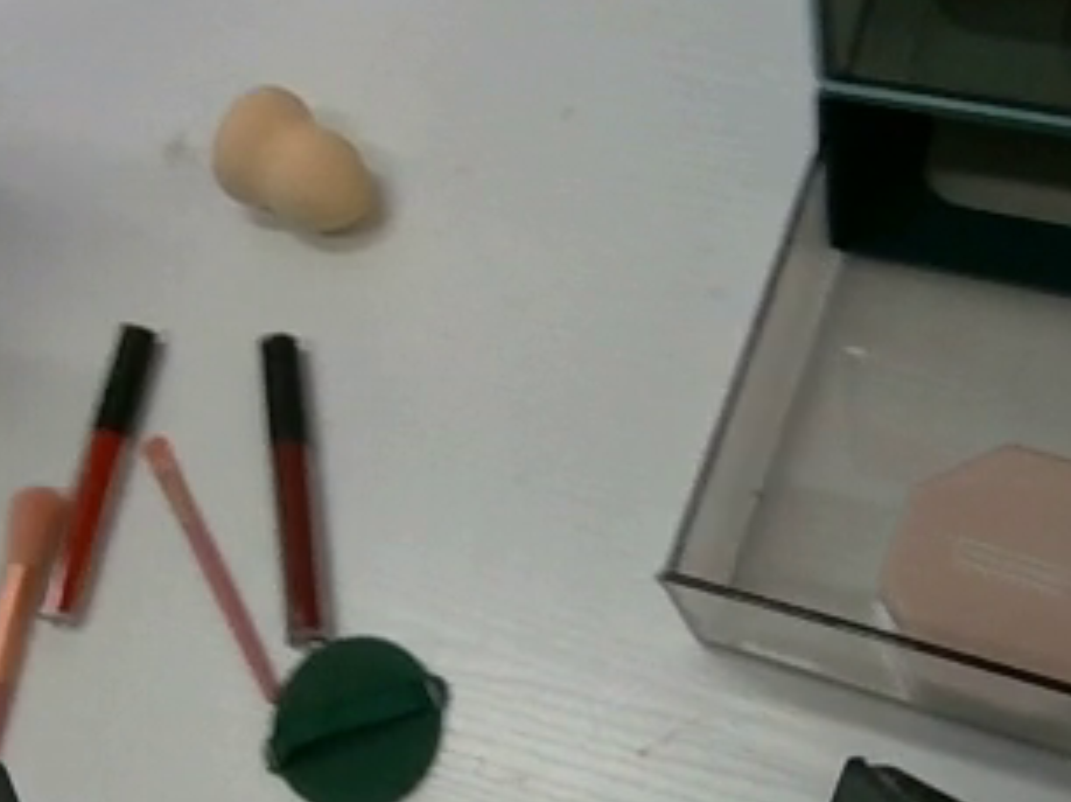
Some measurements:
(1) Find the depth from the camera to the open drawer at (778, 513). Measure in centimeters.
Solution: ~39.1 cm.
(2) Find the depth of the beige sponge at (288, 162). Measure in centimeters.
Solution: ~43.8 cm.
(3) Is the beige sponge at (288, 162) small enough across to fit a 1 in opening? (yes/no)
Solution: No.
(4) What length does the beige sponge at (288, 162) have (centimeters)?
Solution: ~5.6 cm.
